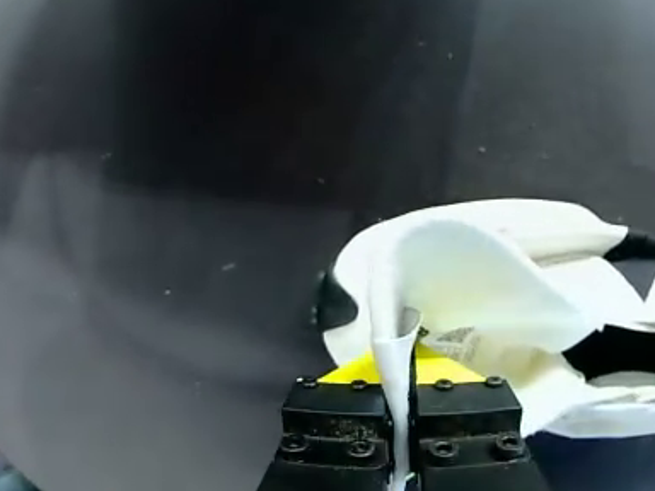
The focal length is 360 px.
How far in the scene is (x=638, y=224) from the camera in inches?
6.29

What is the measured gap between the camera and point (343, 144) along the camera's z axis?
0.591 ft

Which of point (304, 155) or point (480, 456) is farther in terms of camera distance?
point (304, 155)

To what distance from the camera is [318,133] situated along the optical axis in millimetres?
182

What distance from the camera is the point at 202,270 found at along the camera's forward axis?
193 mm

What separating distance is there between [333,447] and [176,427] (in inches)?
7.07

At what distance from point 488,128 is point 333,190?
89 millimetres

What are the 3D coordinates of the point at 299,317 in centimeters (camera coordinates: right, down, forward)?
(-1.5, 3.8, 18.7)

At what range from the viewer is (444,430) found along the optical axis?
71 mm

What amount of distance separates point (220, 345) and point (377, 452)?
142mm

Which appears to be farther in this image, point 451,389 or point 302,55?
point 302,55

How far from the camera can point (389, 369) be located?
0.087 metres

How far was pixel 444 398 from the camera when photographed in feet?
0.254

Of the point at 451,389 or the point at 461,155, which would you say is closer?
the point at 451,389

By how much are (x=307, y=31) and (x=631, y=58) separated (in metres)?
0.217

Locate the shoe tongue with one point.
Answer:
(406,333)

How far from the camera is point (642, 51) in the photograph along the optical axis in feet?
0.493

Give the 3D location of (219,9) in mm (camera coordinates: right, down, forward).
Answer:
(-77, -144, 187)
